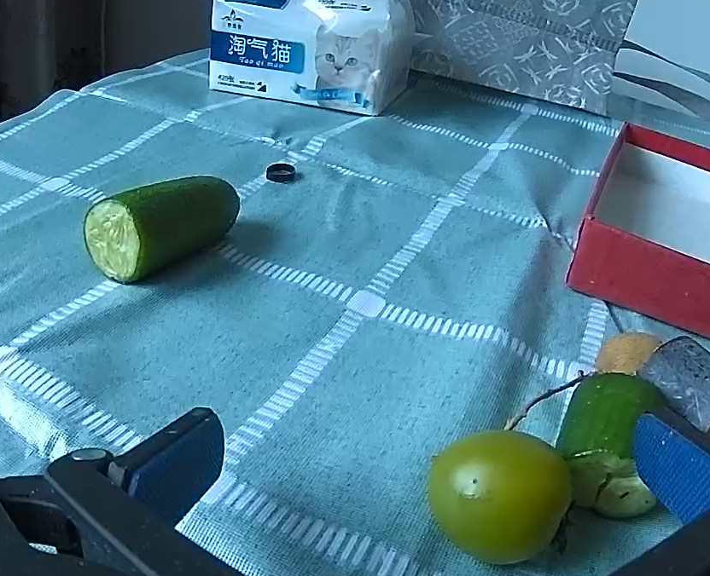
**Question:** As seen in the photo, which lies farther from the camera: the green round fruit @ x=500, y=497 or the checked cloth @ x=311, y=290?
**Answer:** the checked cloth

**Question:** the depth at point x=162, y=136?
**Answer:** 35.7 centimeters

**Question:** which of point x=451, y=92 and point x=485, y=574 does the camera see from farther away
**Answer:** point x=451, y=92

**Question:** Who is nearer to the camera, point x=435, y=70 or point x=269, y=446?
**Answer:** point x=269, y=446

**Question:** Estimate depth: point x=333, y=464.
**Answer:** 17.8 centimeters

**Question:** Give the depth of point x=151, y=369 relative to the camera.
**Answer:** 20.5 centimeters

